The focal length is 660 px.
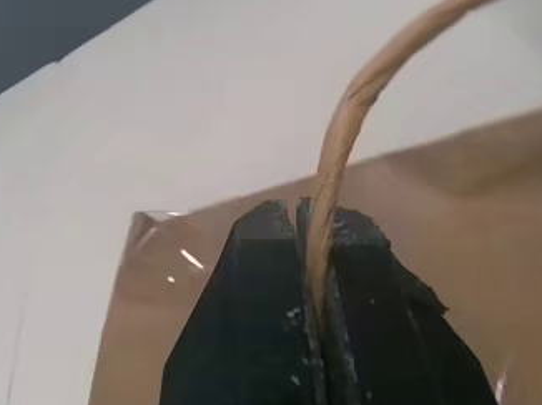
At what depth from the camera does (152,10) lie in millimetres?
546

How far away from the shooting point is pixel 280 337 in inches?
2.56

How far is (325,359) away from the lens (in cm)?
6.9

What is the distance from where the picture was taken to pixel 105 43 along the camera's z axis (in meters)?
0.548

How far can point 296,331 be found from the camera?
6.6 cm

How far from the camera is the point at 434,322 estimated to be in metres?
0.069

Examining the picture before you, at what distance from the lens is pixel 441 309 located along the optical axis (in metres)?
0.071
